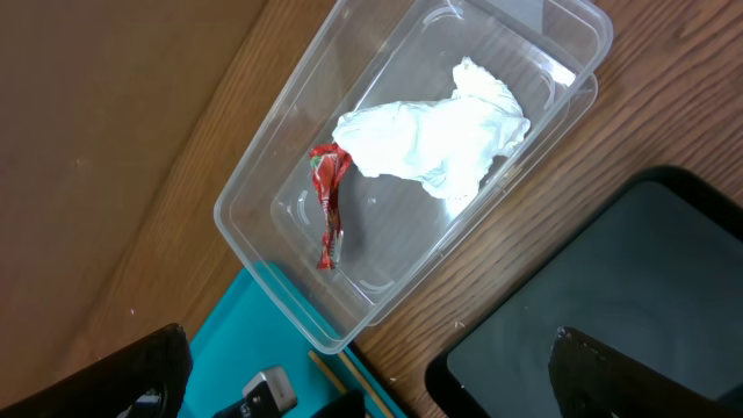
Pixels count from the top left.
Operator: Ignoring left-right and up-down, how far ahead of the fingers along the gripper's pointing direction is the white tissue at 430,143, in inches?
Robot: 10.3 inches
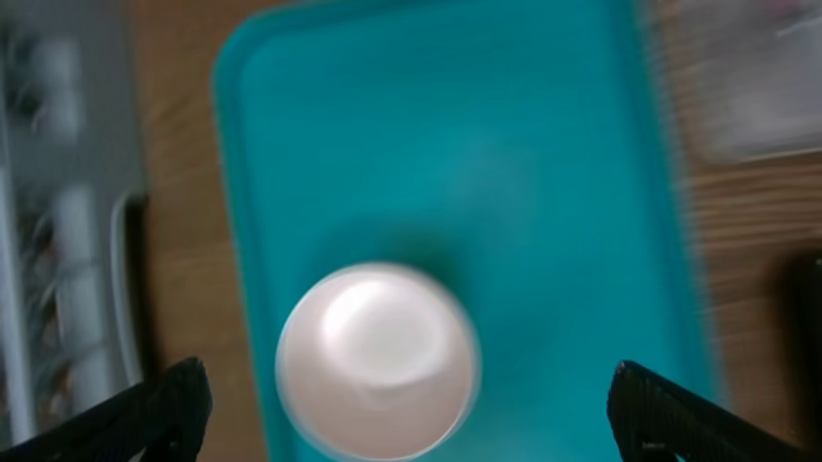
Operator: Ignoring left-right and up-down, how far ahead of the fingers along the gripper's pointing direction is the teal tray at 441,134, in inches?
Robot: 8.8 inches
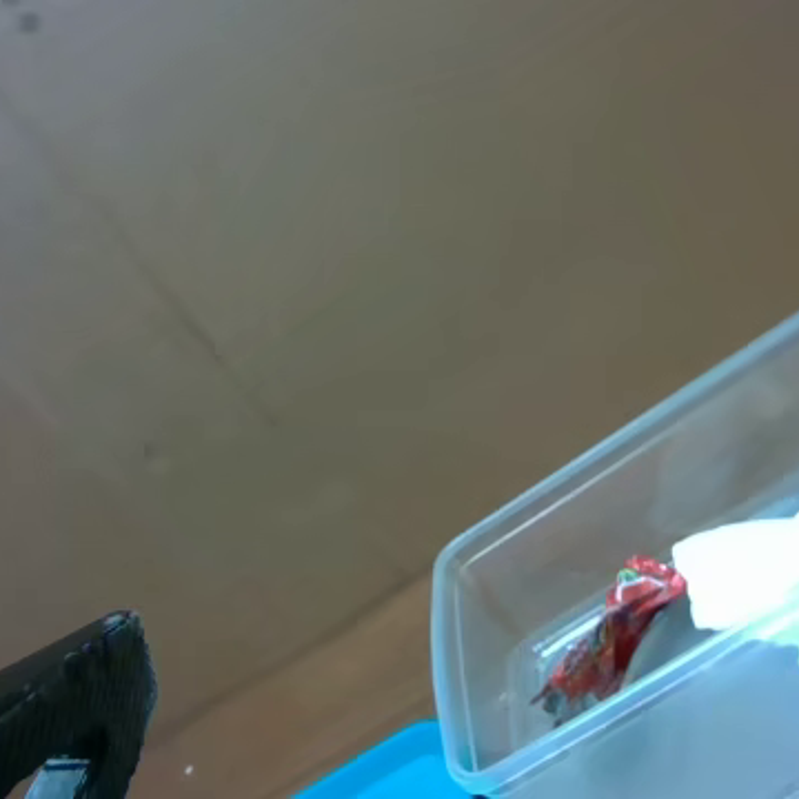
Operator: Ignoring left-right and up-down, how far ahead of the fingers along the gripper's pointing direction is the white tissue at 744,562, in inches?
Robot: 10.0 inches
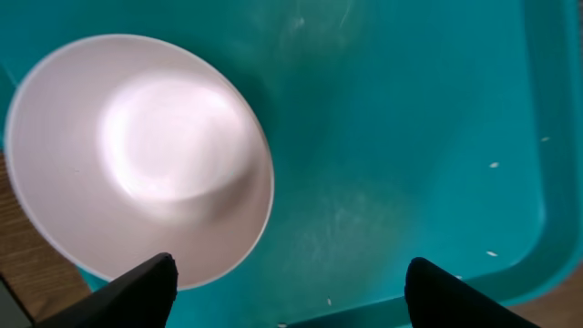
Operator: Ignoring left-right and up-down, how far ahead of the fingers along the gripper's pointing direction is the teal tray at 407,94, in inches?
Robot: 3.7 inches
